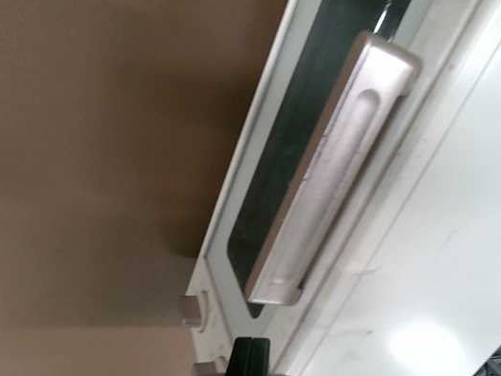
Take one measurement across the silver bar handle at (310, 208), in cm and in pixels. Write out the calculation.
Physical size ~ 13.3 cm
Edges: (263, 304), (394, 43)
Size in the image = sqrt((394 - 263)**2 + (304 - 43)**2) = 292 px
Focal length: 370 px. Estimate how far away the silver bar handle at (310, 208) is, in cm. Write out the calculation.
Depth = focal length * physical size / size in the image = 370 * 13.3 / 292 = 16.9 cm
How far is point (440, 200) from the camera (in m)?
0.168
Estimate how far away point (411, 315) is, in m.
0.216
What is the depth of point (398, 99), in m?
0.151
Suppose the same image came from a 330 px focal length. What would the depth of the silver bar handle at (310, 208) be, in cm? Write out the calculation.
Depth = focal length * physical size / size in the image = 330 * 13.3 / 292 = 15.0 cm
